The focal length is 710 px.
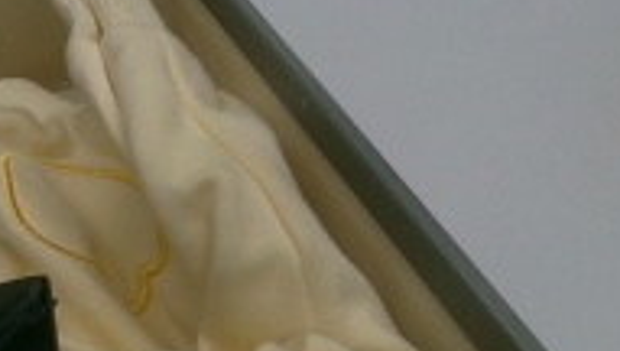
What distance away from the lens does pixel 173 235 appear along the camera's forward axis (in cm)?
13.9

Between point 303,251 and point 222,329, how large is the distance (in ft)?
0.07

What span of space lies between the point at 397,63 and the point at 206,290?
0.19 metres

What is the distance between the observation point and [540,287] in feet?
0.78

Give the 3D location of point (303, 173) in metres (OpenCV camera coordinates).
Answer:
(-0.001, 0.000, 0.161)

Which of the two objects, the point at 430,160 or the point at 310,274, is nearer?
the point at 310,274

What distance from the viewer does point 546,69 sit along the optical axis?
31.5 centimetres

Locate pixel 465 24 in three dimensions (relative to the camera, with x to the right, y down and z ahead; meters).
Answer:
(0.071, -0.068, 0.331)

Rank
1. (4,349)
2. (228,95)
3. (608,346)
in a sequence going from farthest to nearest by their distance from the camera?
1. (608,346)
2. (228,95)
3. (4,349)

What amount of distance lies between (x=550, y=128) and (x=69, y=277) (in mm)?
204

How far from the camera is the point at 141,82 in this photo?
0.15 metres

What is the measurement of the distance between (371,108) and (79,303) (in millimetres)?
159

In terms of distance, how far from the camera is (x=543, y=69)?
315 millimetres

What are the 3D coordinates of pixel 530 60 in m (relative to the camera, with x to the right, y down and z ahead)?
(0.098, -0.050, 0.319)

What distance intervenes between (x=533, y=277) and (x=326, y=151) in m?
0.12

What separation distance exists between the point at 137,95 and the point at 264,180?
0.03 m

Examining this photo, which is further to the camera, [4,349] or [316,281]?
[316,281]

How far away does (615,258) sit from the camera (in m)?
0.25

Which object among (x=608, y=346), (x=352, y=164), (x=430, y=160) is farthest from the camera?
(x=430, y=160)

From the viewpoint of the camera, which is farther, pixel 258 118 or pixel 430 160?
pixel 430 160

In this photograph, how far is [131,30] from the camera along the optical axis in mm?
164

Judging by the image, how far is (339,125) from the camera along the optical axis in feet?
0.50

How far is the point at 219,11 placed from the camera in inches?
7.29
